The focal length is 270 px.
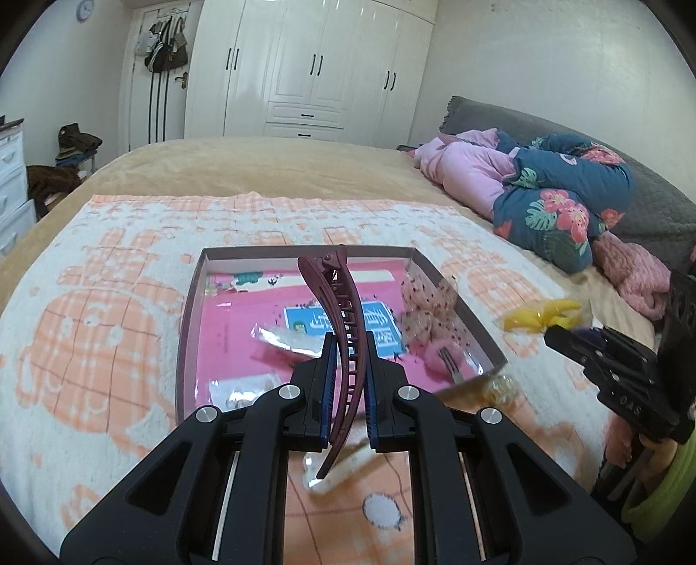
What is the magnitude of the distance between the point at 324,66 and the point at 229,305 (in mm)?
2667

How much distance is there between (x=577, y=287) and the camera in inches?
20.67

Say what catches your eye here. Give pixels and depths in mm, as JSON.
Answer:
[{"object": "long maroon hair clip", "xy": [343, 330], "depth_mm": 104}, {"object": "box", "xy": [191, 304], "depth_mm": 232}]

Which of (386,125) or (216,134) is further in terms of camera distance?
(386,125)

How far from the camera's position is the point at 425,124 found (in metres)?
2.46

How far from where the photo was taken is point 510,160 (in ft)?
2.33

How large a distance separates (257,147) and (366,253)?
1.03 m

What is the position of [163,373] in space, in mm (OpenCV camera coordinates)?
(-168, 89, 191)

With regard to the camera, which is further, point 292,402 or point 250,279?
point 250,279

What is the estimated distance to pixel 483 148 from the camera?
32.47 inches

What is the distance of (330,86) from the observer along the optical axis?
2.13m

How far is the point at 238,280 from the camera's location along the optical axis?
318mm

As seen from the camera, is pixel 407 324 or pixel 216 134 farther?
pixel 216 134

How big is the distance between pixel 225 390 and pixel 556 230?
77.8cm

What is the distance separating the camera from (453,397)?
0.23 metres

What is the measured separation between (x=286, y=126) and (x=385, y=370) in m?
2.69

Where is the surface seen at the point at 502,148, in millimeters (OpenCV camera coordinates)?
(913, -757, 1262)

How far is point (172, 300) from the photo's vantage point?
0.860 ft
